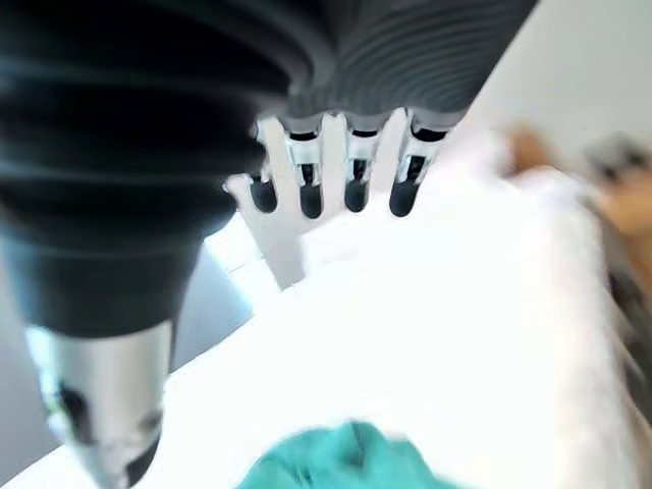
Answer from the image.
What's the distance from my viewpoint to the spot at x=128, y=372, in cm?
It's roughly 6.5 centimetres from the lens.
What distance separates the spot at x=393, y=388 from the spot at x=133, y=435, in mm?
Approximately 384 millimetres.
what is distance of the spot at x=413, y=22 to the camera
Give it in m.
Around 0.069 metres.
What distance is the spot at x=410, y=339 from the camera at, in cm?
46.2 centimetres, roughly.
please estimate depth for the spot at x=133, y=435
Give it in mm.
I'd say 71 millimetres.
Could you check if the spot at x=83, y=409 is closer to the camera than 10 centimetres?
yes
